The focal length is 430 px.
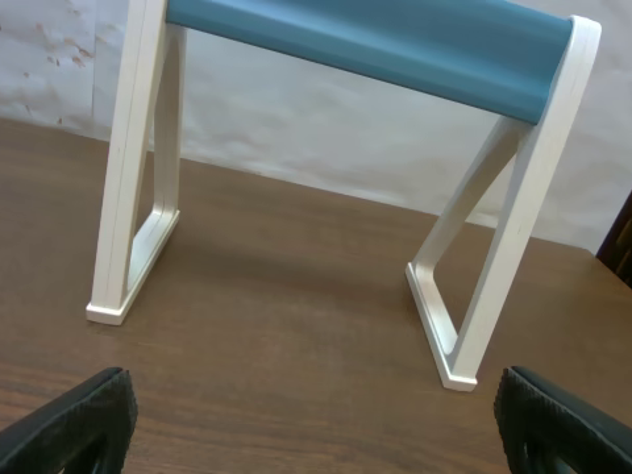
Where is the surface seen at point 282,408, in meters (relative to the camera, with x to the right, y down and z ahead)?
(-0.023, 0.119, 0.297)

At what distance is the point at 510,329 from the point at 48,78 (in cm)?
63.4

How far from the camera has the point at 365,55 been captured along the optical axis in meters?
0.281

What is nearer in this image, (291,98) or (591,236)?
(291,98)

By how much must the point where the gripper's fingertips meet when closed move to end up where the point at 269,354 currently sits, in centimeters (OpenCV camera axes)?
(-3.6, 6.1, 23.6)

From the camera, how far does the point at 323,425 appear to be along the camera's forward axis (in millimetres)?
293

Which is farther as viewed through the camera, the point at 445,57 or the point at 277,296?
the point at 277,296

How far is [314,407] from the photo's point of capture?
11.95 inches

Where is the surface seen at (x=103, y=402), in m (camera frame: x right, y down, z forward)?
(-0.042, 0.033, 0.085)

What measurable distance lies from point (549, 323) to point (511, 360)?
108 millimetres

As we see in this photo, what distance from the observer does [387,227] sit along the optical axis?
0.585 metres

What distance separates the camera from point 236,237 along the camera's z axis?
1.535 feet

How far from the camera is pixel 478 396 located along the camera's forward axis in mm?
355

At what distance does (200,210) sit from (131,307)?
0.593 ft

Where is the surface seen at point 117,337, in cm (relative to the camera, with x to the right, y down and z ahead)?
(-14.4, 7.3, 31.1)

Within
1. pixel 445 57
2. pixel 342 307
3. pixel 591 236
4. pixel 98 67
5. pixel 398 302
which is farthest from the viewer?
pixel 591 236

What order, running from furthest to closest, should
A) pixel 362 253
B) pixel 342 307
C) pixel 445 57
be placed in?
pixel 362 253 > pixel 342 307 > pixel 445 57

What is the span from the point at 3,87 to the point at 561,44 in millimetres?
630

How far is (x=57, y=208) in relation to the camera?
427 mm

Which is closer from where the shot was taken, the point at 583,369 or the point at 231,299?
the point at 231,299

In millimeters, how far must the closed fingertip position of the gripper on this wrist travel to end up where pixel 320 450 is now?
207

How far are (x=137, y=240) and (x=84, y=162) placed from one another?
19.8 cm

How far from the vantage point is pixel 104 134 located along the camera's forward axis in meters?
0.586

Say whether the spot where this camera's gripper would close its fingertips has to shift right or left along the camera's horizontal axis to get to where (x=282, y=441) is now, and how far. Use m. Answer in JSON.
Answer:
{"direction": "left", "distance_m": 0.022}

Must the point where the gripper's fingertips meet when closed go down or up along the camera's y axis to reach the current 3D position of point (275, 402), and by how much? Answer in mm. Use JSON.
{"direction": "down", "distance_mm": 84}

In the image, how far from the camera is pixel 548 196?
2.190ft

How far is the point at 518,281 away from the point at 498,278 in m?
0.256
